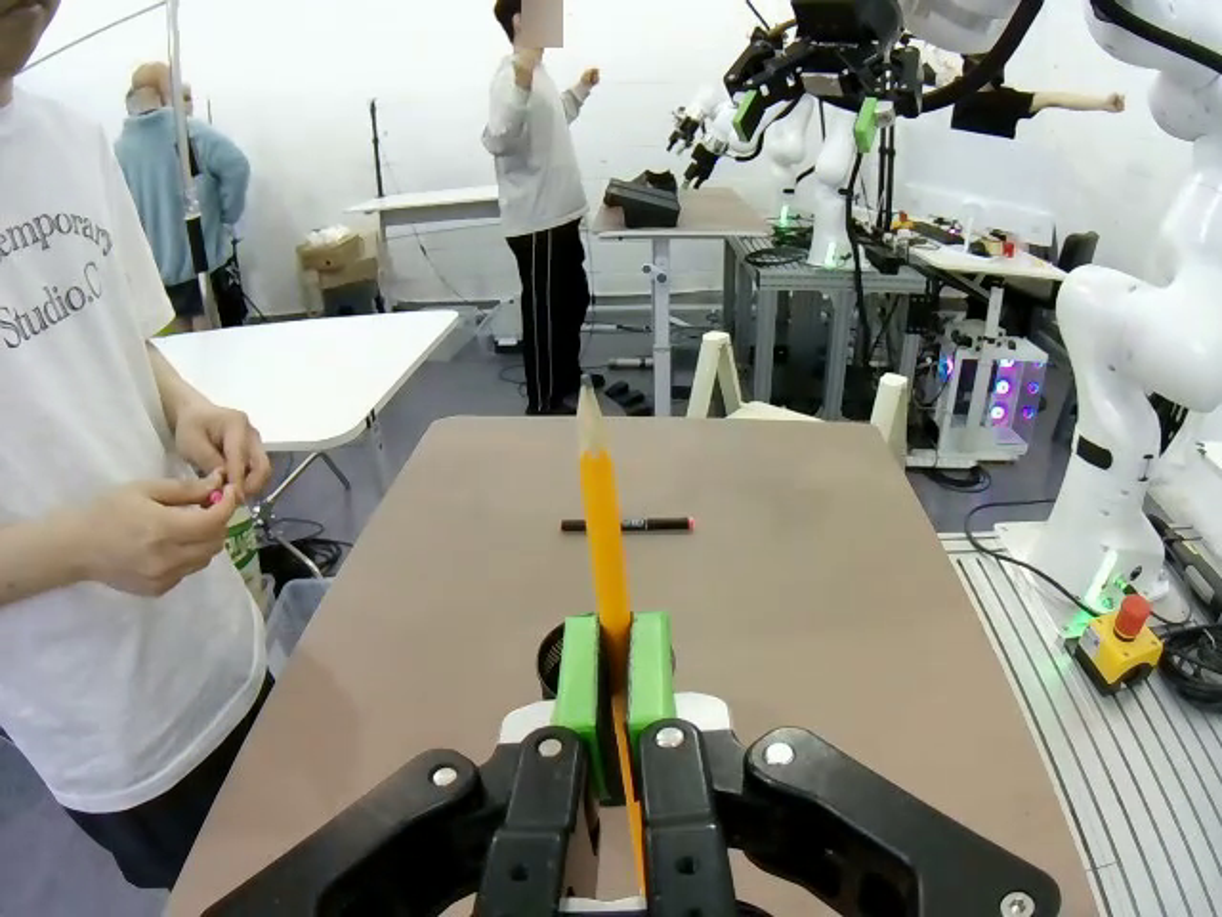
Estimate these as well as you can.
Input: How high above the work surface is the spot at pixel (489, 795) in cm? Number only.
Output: 31.0
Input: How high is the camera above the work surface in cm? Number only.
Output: 40.3
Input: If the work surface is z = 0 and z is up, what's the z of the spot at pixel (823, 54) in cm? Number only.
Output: 44.9
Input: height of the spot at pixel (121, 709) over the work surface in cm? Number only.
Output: 2.1
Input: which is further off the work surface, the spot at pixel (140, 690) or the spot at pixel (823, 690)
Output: spot at pixel (140, 690)
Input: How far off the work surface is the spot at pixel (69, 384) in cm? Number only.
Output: 26.8
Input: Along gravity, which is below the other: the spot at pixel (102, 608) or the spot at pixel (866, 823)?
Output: spot at pixel (102, 608)
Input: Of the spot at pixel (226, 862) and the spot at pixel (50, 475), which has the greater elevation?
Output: spot at pixel (50, 475)
